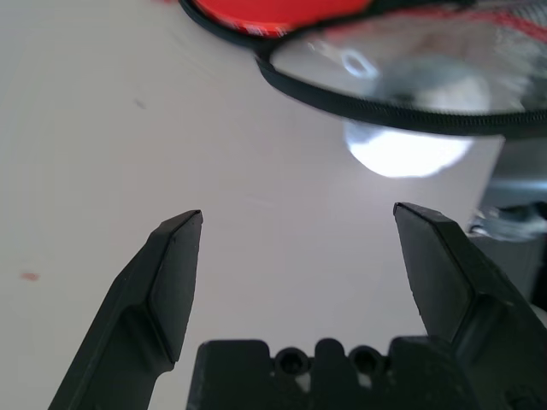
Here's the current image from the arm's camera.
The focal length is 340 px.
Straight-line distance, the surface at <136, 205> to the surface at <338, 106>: fourteen centimetres.
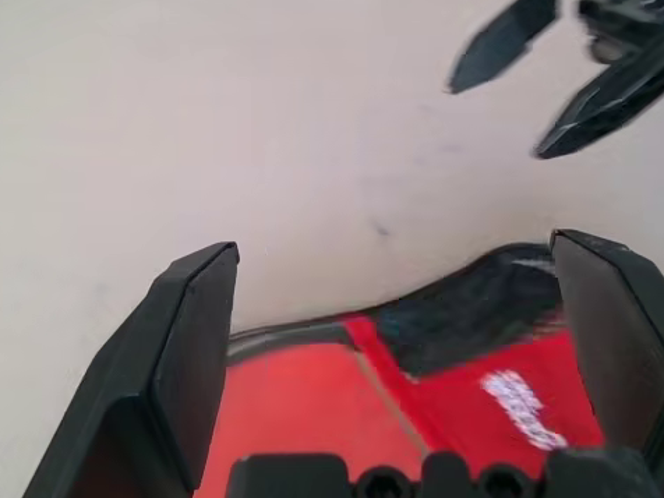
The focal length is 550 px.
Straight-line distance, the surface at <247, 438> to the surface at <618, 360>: eighteen centimetres.
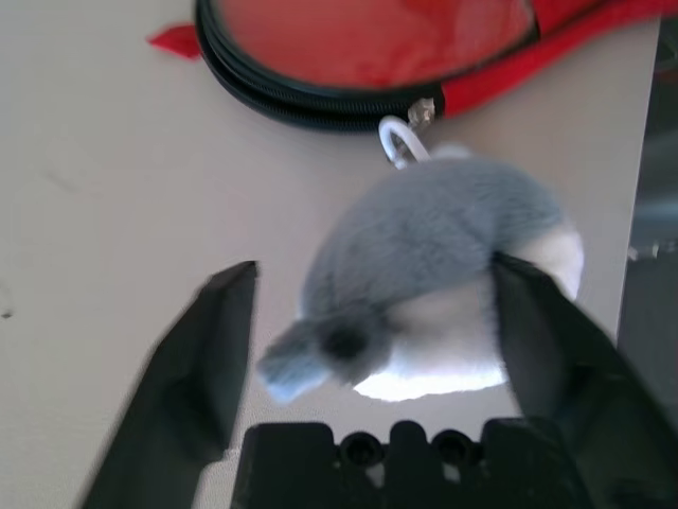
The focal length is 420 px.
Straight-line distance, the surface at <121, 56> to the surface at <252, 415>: twenty centimetres.
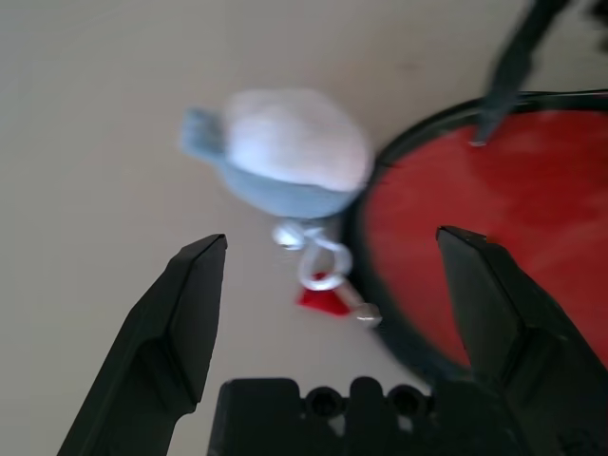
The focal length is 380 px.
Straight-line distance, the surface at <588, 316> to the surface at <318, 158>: fourteen centimetres.
